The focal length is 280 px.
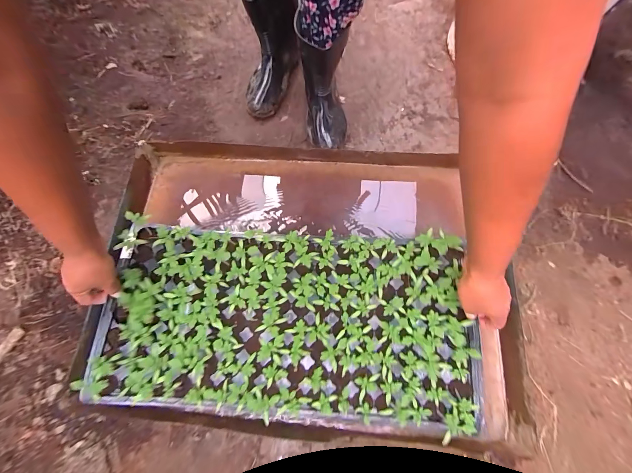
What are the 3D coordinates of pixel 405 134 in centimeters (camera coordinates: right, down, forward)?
(20.2, -23.1, 63.2)

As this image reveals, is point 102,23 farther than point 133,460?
Yes

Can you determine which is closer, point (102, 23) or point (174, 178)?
point (174, 178)

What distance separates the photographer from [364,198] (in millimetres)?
571

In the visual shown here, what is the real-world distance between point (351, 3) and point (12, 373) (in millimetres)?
824

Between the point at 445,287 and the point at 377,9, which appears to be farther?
the point at 377,9

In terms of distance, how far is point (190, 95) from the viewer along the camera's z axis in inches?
26.38

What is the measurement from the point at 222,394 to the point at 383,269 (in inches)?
11.80

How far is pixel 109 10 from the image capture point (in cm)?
79.4

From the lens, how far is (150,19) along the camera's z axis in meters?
0.765

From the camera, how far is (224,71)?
2.306ft

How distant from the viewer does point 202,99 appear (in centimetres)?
66.8

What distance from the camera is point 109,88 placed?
27.09 inches

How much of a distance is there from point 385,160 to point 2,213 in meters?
0.801

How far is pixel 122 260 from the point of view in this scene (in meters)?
0.458

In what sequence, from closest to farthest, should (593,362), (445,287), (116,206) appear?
1. (445,287)
2. (593,362)
3. (116,206)

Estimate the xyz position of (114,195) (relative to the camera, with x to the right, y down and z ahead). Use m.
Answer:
(-0.439, -0.089, 0.607)

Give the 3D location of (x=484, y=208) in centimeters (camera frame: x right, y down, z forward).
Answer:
(15.1, -2.5, 25.0)

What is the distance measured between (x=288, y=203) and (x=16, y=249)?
0.548 metres

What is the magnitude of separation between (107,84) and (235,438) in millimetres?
841

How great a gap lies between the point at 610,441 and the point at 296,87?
2.835 ft

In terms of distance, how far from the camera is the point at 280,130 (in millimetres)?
652

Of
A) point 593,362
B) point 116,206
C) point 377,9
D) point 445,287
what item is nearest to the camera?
point 445,287
